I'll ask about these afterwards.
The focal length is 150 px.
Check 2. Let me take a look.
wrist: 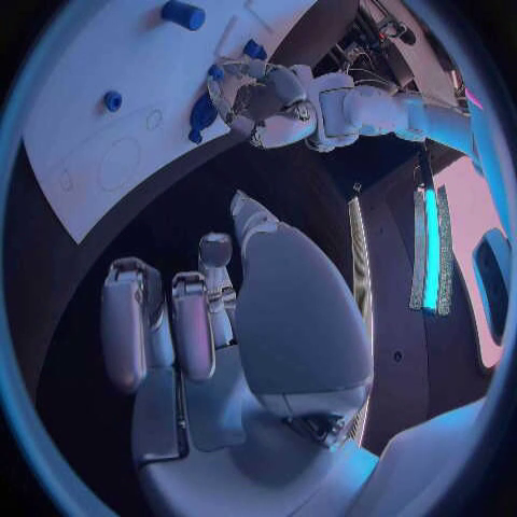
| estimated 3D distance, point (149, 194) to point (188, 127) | 121mm |
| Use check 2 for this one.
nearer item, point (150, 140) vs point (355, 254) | Point (150, 140) |
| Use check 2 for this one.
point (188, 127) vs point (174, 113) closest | Point (174, 113) |
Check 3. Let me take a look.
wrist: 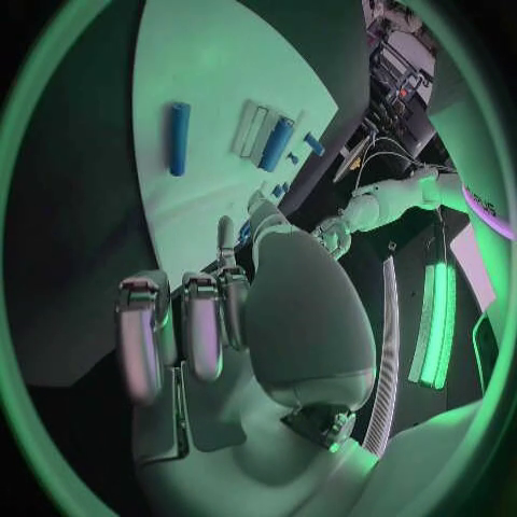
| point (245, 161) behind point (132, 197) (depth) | 89mm |
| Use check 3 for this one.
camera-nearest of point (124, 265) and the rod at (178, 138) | The rod at (178, 138) |
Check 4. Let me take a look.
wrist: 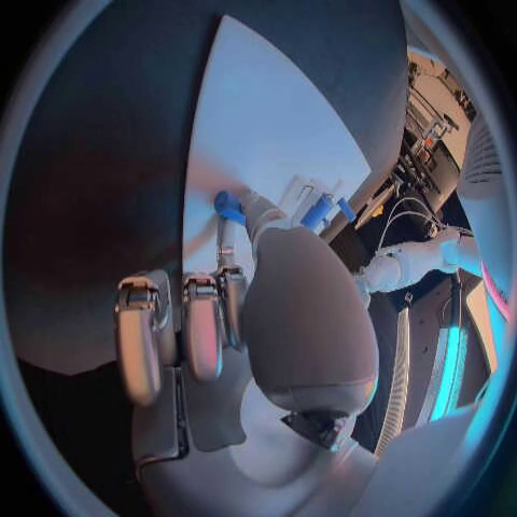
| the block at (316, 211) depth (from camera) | 174mm |
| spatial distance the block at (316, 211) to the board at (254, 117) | 129mm |
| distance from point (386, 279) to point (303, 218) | 357mm |
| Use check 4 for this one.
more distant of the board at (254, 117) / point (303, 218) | Point (303, 218) |
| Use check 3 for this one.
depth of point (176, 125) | 78mm |
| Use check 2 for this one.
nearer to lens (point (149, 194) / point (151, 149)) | Point (151, 149) |
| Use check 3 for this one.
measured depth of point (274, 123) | 145mm |
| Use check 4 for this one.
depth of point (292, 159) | 119mm |
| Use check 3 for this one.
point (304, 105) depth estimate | 172mm |
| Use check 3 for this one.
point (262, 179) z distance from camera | 266mm |
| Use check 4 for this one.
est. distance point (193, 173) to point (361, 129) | 209mm |
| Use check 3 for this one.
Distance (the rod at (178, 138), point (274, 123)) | 116mm |
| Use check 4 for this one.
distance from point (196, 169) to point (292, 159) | 86mm |
